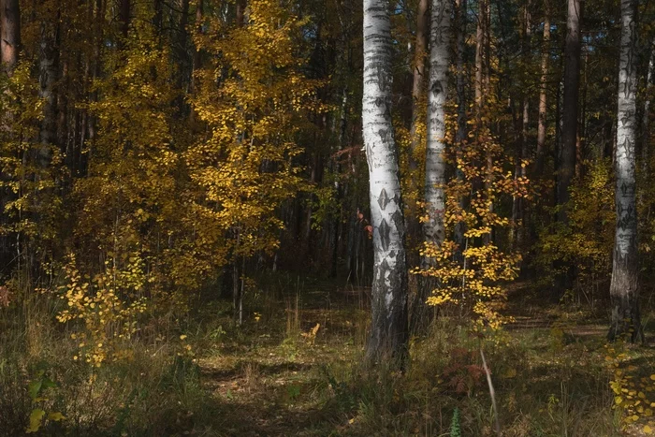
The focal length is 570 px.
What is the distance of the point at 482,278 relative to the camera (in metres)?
7.75

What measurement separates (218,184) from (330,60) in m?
14.8

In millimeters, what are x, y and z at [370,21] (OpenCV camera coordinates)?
(432, -2002, 5746)

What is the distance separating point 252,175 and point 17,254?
4645mm

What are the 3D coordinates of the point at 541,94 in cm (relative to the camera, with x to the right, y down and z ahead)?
(648, -377, 1719)

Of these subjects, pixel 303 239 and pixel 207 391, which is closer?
pixel 207 391

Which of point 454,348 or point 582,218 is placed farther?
point 582,218

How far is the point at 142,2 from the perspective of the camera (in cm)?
1755

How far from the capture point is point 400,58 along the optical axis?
18734 mm

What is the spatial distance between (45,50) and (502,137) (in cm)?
1598

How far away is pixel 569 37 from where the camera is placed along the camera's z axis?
13.8 metres

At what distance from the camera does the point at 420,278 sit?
8.48 metres

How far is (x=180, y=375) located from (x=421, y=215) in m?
4.55

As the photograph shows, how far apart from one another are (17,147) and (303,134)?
11585 millimetres

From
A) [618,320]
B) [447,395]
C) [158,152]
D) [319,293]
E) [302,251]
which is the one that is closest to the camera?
[447,395]

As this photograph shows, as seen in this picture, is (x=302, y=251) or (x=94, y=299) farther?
(x=302, y=251)

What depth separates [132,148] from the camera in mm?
12422

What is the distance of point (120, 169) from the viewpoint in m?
11.3

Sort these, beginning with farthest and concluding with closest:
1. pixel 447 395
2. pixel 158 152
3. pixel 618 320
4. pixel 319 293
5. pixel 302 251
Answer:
pixel 302 251, pixel 319 293, pixel 158 152, pixel 618 320, pixel 447 395

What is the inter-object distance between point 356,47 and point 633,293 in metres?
13.0

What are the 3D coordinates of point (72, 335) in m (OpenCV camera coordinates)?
(-2.45, 1.12, 5.45)

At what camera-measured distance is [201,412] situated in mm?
4703

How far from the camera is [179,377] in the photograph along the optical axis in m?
5.35
